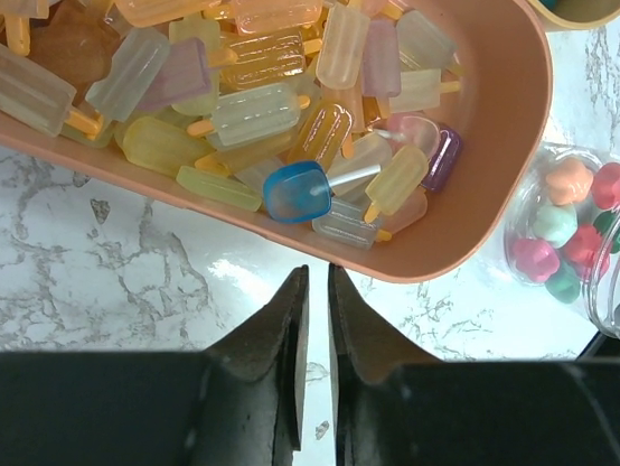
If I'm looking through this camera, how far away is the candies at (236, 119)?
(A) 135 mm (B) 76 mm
(A)
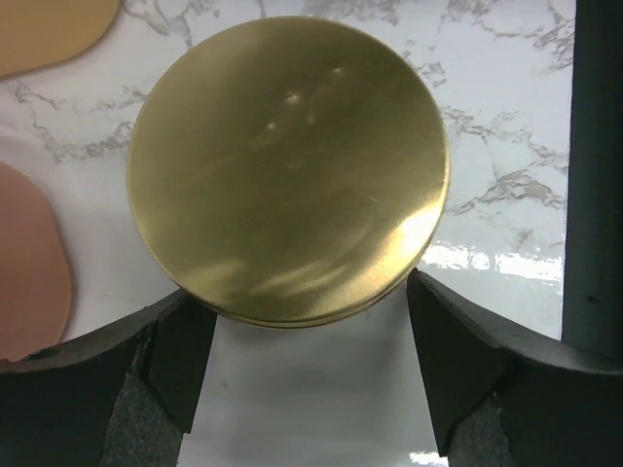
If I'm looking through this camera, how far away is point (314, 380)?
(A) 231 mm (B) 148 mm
(B)
